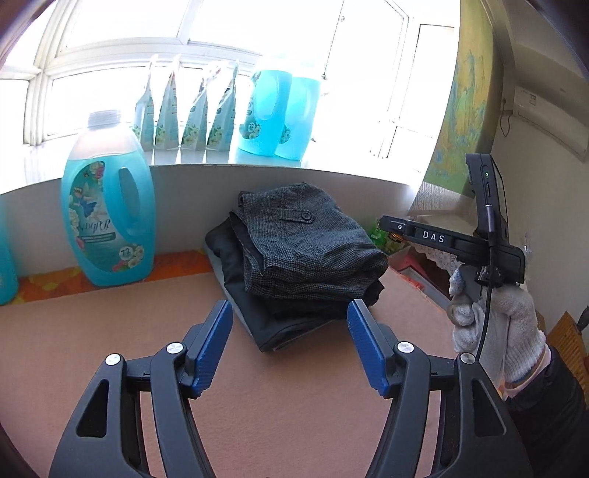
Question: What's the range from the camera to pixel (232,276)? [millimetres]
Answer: 330 mm.

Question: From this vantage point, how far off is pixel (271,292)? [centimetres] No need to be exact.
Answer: 29 cm.

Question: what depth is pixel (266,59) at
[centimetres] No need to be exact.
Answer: 42 cm.

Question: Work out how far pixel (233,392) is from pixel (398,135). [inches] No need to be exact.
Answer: 81 in.

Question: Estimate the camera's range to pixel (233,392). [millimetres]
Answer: 224 mm.

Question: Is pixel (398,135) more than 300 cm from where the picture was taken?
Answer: No.

